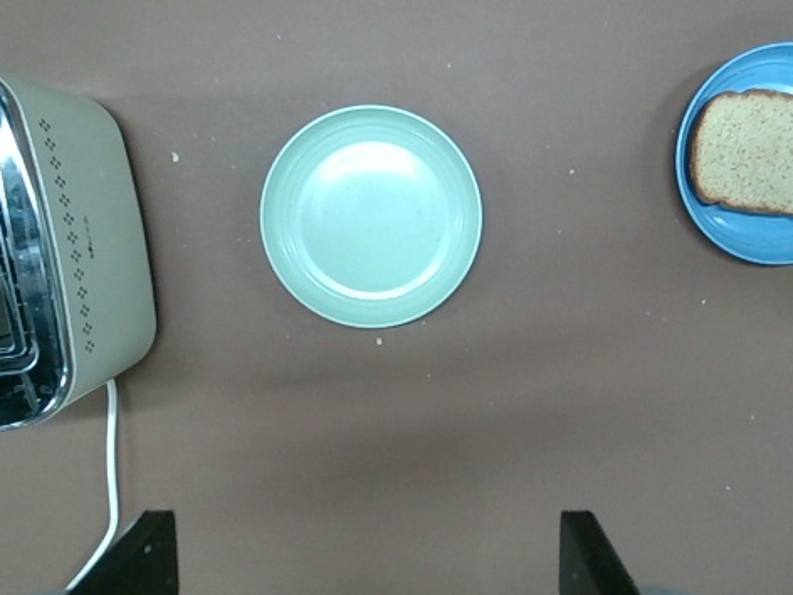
How far in front of the end effector tip, along its axis, is the toaster at [9, 168]?
Around 266 millimeters to go.
Quick one: in the hand's frame, is the toaster at [9, 168] up or down from the tool line, and how far?
Roughly 110 millimeters up.
Does the toaster at [9, 168] appear on the right-hand side relative to the gripper? (Y/N)
N
